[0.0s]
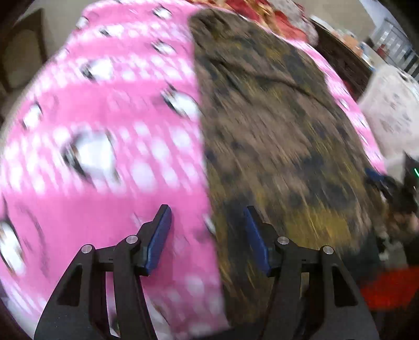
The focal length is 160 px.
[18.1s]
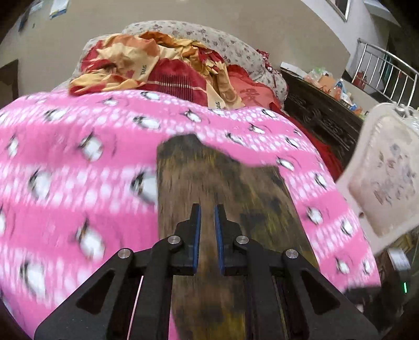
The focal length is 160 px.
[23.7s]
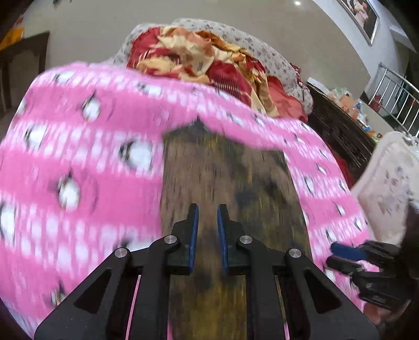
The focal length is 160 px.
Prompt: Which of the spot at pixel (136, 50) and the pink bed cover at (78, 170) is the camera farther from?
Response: The spot at pixel (136, 50).

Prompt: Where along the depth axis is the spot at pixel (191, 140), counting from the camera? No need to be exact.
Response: 0.23 m.

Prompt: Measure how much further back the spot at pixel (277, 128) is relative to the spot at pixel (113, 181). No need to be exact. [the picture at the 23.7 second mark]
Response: 0.28 m.

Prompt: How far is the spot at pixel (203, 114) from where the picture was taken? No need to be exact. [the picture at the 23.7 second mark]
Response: 0.28 m.

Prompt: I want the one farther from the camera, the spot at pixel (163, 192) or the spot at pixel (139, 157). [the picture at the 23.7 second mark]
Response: The spot at pixel (139, 157).

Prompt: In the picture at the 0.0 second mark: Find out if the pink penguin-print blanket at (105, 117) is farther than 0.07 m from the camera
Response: Yes.

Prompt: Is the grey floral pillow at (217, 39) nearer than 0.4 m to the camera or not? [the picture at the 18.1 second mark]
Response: No.

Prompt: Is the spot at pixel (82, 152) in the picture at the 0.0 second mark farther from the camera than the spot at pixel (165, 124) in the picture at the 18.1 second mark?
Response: No.

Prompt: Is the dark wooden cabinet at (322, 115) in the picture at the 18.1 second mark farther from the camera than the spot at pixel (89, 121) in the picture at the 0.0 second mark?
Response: Yes.

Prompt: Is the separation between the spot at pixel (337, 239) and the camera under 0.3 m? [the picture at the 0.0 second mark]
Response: Yes.

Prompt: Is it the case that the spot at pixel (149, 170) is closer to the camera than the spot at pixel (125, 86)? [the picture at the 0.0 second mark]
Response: Yes.

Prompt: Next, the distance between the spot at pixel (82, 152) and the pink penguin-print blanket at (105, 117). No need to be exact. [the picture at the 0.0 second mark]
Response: 0.04 m.

